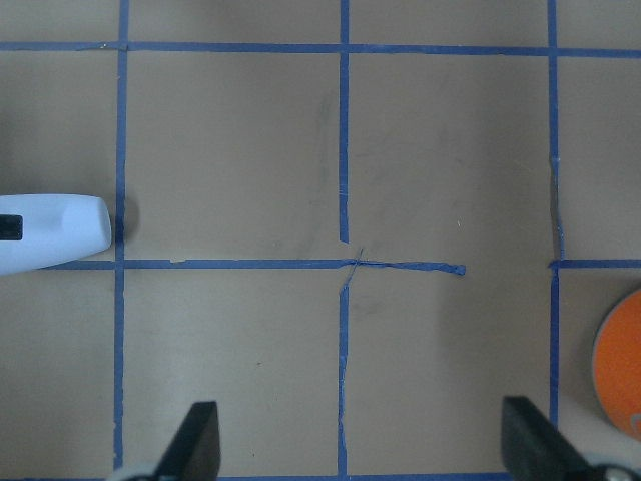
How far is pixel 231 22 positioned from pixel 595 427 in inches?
23.97

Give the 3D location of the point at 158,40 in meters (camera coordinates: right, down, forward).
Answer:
(-0.178, -0.221, 0.508)

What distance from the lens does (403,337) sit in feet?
1.69

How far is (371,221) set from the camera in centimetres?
51.5

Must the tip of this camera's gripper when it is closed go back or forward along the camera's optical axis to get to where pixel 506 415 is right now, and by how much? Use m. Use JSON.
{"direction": "back", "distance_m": 0.020}

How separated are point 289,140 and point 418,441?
0.36 m

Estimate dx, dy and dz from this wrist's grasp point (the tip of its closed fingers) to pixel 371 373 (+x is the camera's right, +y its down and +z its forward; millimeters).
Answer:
(42, 87, 354)

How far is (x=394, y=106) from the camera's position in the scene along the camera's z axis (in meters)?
0.52

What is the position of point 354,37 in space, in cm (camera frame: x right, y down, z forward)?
(3.6, -22.7, 51.6)

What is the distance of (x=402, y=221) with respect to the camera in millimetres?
517

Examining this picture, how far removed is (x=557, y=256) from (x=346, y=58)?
0.32 meters

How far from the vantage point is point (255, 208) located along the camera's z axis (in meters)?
0.51

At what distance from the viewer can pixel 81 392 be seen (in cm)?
50.4

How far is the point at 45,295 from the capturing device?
1.654 feet

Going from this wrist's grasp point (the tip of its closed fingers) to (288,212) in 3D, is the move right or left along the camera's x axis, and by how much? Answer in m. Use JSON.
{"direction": "left", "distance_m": 0.048}

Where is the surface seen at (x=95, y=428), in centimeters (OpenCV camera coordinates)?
(-24.6, 20.2, 50.4)

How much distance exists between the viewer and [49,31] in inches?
19.84

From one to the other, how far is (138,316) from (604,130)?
1.837 ft

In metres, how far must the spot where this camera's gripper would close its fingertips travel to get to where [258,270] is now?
0.36

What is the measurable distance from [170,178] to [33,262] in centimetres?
15.6

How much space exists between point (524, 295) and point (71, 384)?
50.8 cm

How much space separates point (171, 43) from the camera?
50.8 cm
